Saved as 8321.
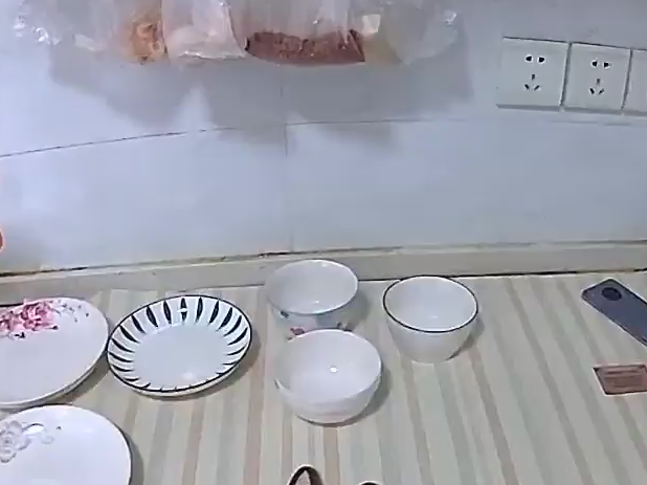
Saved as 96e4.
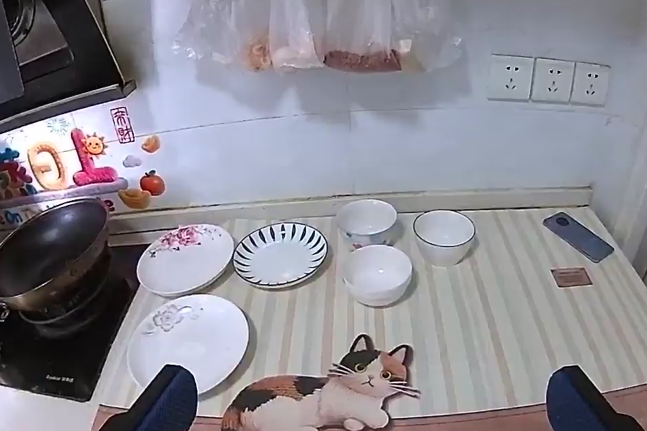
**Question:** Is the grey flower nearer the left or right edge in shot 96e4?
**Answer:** left

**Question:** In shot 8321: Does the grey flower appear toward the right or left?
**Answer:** left

